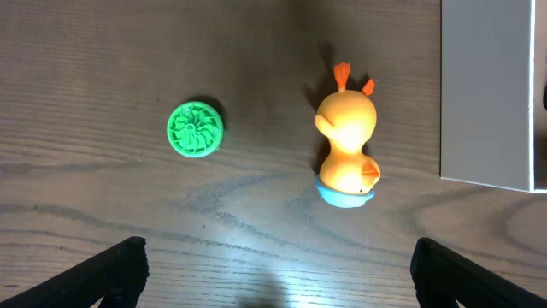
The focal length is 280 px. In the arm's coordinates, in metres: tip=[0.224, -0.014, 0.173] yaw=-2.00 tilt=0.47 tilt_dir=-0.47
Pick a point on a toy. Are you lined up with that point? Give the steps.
Toy: at (348, 176)
Spot straight below the gripper: (270, 190)
Offset right in the picture ≈ 0.064 m
Offset up in the picture ≈ 0.018 m
Picture right, in the arm's axes = (cos(yaw), sin(yaw)) = (cos(-2.00), sin(-2.00)) = (-0.416, -0.909)
Picture up, in the arm's axes = (-sin(yaw), cos(yaw)) = (0.909, -0.416)
Move = offset right × picture right + offset up × picture up = 0.064 × (-0.416, -0.909) + 0.018 × (0.909, -0.416) = (-0.010, -0.066) m
Target = tip + move = (0.224, -0.014) + (-0.010, -0.066) = (0.214, -0.080) m
Distance to move = √((-0.010)² + (-0.066)²) = 0.067 m
Lined up (within 0.02 m)? 0.067 ≥ 0.02, so no
